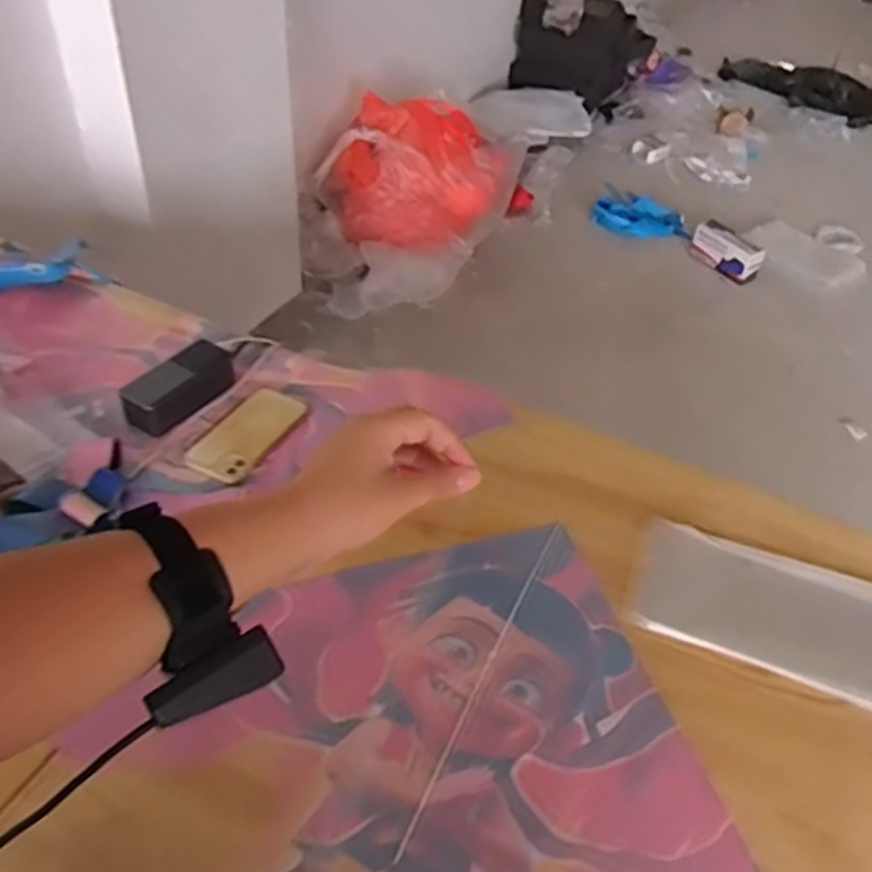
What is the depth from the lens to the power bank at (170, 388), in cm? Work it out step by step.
Edges: (127, 422), (231, 353)
Real size parallel to the image plane ~ 15.2 cm
Apparent size = sqrt((231 - 127)**2 + (422 - 353)**2) = 125 px
Focal length ~ 800 px
Distance = focal length * real size / apparent size = 800 * 15.2 / 125 = 97.3 cm
